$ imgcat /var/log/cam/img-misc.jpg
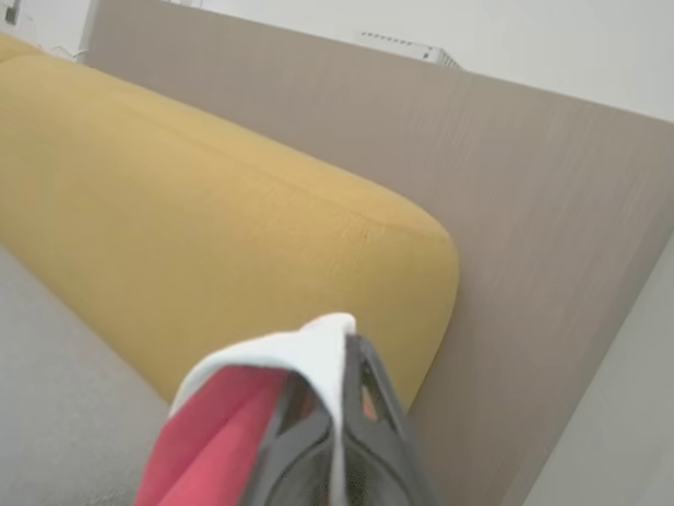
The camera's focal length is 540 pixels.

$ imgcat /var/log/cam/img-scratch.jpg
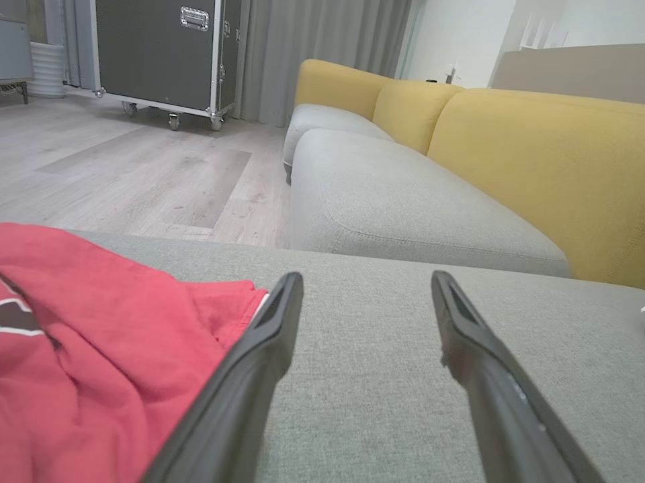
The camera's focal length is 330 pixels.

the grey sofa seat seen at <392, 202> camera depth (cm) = 64
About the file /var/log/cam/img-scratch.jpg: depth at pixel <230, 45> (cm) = 257
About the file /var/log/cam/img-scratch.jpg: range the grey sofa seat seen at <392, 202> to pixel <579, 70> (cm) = 108
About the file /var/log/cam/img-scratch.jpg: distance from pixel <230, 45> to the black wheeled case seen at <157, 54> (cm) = 60
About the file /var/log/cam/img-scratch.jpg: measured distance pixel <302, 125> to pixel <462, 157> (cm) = 79
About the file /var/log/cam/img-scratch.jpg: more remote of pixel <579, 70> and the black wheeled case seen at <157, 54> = black wheeled case seen at <157, 54>
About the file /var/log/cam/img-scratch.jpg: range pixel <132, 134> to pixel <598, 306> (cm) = 238
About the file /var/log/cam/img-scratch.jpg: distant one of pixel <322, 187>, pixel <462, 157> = pixel <462, 157>
